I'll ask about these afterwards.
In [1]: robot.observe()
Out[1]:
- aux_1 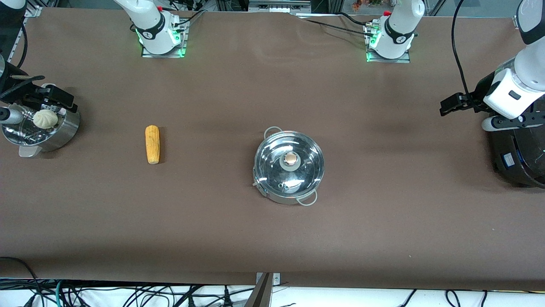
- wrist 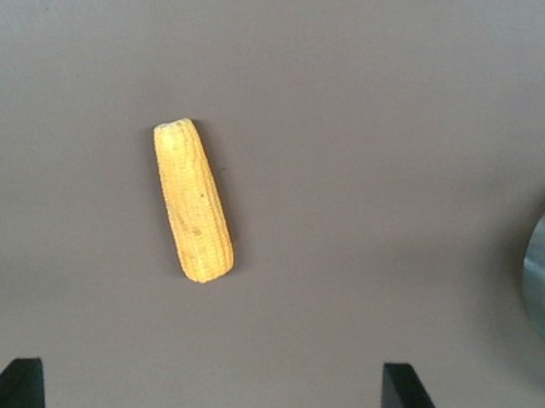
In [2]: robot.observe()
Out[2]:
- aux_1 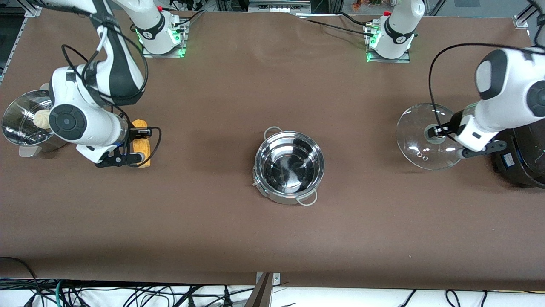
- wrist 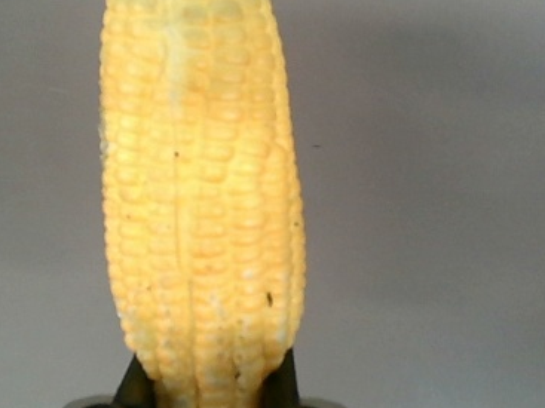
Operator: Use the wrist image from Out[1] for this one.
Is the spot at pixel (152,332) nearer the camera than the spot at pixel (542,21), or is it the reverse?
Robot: spot at pixel (542,21)
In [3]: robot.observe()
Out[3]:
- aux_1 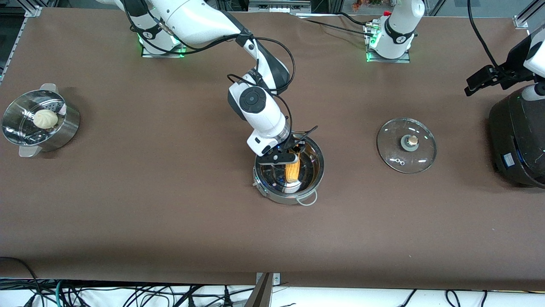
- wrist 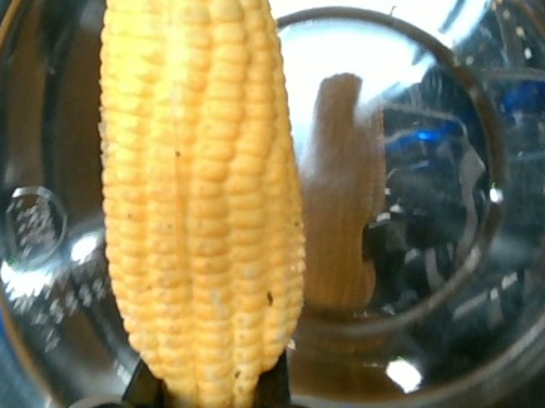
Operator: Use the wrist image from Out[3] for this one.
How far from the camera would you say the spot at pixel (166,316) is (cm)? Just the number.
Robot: 12.2
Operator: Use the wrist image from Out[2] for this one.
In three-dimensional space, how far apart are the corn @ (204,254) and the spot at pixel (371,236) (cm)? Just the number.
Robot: 22.9
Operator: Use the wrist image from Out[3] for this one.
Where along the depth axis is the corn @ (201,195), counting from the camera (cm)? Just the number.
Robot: 11.4
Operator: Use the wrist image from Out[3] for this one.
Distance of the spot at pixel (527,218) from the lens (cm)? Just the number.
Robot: 21.4
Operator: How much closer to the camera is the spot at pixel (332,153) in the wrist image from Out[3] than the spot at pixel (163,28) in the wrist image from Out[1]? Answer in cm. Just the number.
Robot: 29.4
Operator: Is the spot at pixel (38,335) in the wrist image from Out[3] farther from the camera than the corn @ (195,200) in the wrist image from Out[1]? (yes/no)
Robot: No.
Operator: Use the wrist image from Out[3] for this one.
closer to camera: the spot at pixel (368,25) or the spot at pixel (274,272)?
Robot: spot at pixel (274,272)
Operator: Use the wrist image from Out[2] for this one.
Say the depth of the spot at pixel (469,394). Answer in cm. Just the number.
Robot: 40.4
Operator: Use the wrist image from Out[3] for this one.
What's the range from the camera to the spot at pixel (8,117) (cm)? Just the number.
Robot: 20.5
